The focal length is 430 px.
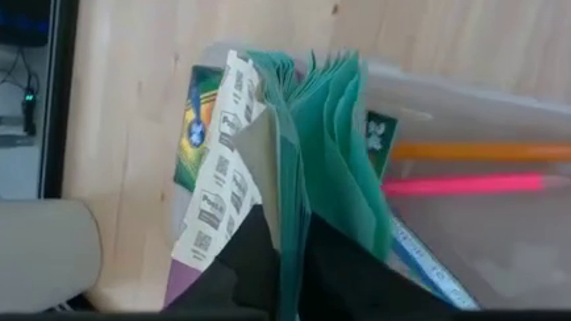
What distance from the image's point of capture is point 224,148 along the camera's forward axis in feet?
0.45

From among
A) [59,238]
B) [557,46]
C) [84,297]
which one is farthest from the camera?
[84,297]

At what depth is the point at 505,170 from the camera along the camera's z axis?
189 mm

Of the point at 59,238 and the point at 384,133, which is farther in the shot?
the point at 59,238

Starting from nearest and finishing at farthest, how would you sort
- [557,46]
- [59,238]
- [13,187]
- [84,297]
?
[557,46]
[59,238]
[84,297]
[13,187]

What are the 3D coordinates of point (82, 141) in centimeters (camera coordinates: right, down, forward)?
(-20.6, -1.9, 41.2)

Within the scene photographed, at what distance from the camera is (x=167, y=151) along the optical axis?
12.89 inches

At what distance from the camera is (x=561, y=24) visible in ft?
0.58

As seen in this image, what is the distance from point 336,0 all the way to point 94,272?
0.33m

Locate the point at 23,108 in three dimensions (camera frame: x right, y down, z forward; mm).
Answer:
(-1671, -330, 2546)

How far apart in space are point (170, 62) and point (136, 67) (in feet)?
0.15

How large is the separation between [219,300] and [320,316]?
0.02 m

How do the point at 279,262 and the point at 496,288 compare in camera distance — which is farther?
the point at 496,288

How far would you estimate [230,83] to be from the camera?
0.13m

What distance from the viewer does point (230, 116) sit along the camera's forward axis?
13.2 cm

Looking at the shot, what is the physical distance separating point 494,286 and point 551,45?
103 millimetres

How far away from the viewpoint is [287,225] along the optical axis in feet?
0.31

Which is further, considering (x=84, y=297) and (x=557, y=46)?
(x=84, y=297)

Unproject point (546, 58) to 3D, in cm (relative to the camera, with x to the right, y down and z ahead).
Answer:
(10.4, -4.1, 17.9)

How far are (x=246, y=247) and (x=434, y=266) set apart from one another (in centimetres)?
12.8

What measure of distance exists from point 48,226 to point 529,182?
362 mm

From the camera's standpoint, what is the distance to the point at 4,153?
2657 millimetres

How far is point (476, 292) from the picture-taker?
0.650 ft
